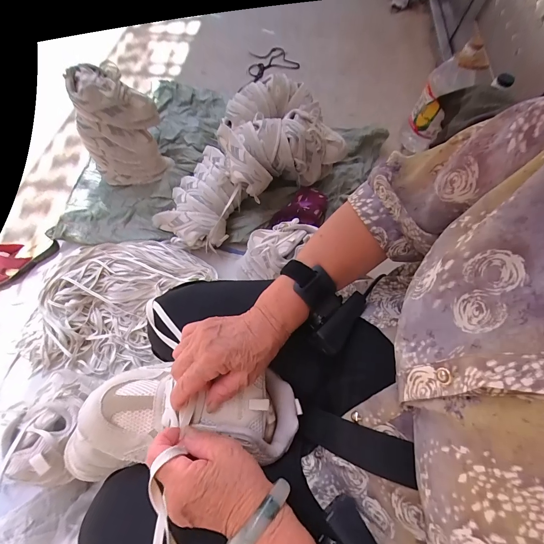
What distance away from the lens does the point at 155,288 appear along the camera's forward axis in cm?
75.6

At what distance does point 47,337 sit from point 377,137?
4.108 ft

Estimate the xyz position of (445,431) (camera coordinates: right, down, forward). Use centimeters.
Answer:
(10.6, 9.7, 18.3)

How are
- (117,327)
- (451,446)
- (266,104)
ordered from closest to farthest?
(451,446) < (117,327) < (266,104)

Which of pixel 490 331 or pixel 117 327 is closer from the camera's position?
pixel 490 331

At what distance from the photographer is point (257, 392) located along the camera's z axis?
0.324m

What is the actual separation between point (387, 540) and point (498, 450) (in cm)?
14.4

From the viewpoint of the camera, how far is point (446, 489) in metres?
0.171

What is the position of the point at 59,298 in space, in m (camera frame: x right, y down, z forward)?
(-0.528, 0.065, 0.746)

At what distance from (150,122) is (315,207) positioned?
1.881 ft

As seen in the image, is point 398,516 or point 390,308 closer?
point 398,516

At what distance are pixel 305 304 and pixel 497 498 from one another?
18.5 centimetres

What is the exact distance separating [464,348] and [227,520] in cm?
21.6

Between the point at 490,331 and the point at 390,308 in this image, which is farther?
the point at 390,308

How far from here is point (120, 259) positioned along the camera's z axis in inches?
30.78

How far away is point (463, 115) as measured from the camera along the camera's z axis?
2.764 ft

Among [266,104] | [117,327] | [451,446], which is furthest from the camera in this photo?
[266,104]

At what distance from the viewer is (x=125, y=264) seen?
781 millimetres

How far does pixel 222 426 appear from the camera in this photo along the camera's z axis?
0.298m

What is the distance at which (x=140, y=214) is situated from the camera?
933mm

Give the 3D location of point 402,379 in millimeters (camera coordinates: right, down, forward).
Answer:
(93, 77, 213)

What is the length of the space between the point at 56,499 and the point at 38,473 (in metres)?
0.167

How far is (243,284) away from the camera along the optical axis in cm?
43.8
